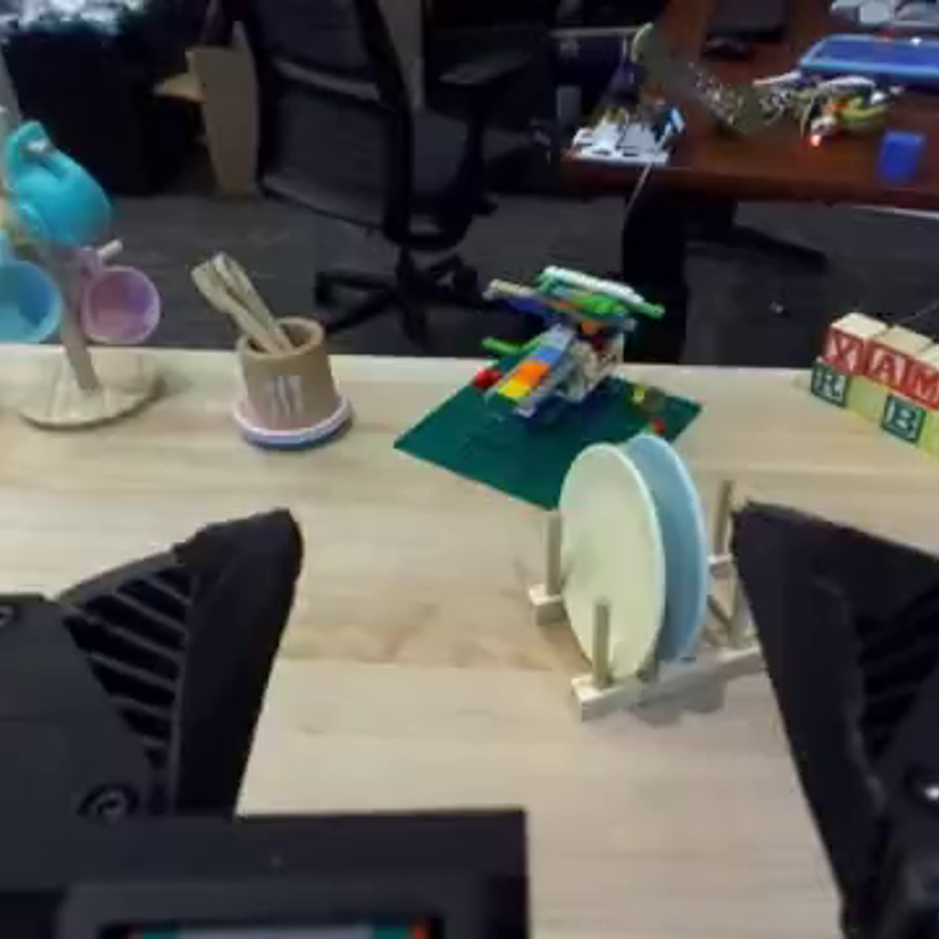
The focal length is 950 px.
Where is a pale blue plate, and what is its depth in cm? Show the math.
Location: (658, 460)
Edge pixels: (656, 437), (690, 658)
Size in pixels = sqrt((690 - 656)**2 + (658 - 437)**2) = 224 px
Actual size ~ 10.5 cm
Depth = focal length * actual size / size in pixels = 950 * 10.5 / 224 = 44.5 cm
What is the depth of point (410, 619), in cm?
52.9
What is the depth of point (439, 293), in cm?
250.5
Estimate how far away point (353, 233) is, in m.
3.077
